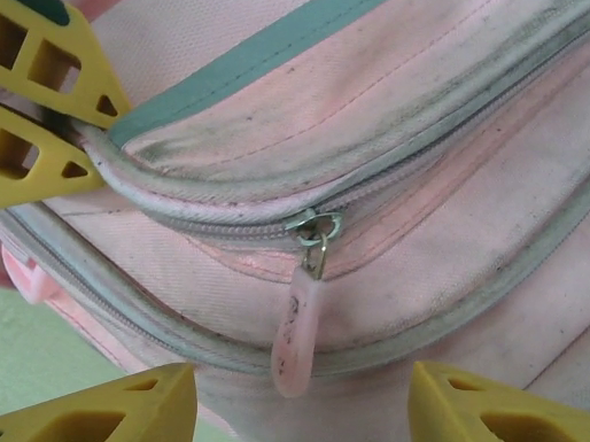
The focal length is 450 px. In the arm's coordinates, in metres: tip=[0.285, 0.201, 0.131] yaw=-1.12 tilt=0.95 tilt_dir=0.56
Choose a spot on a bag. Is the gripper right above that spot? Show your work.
Bag: pixel (436, 125)
Going straight down, the gripper lands at: (309, 389)
Error right in the picture ≈ 0.032 m
Error up in the picture ≈ 0.058 m
Picture right, in the arm's axes = (cos(yaw), sin(yaw)) = (cos(-1.12), sin(-1.12)) = (0.436, -0.900)
Picture up, in the arm's axes = (-sin(yaw), cos(yaw)) = (0.900, 0.436)
Move = error right · picture right + error up · picture up = 0.032 · (0.436, -0.900) + 0.058 · (0.900, 0.436) = (0.066, -0.004) m
New position = tip + move = (0.285, 0.201) + (0.066, -0.004) = (0.351, 0.197) m
Length of the move = √(0.066² + (-0.004)²) = 0.066 m
Lined up (within 0.02 m)? 0.066 ≥ 0.02, so no
